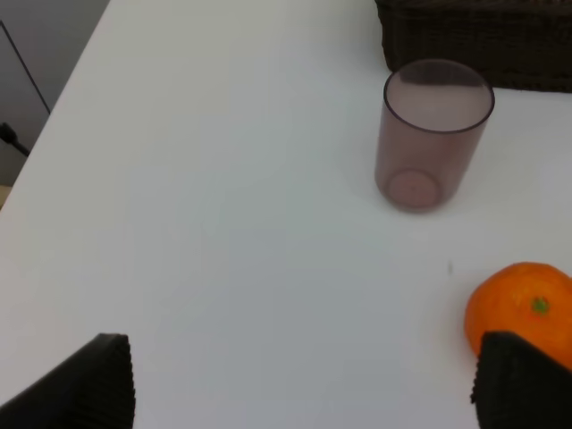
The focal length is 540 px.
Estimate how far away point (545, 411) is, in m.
0.094
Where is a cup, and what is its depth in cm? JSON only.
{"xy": [433, 134], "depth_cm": 33.6}
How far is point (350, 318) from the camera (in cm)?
37.0
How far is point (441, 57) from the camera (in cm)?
45.2
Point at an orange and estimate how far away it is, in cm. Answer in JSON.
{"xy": [521, 307], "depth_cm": 31.7}
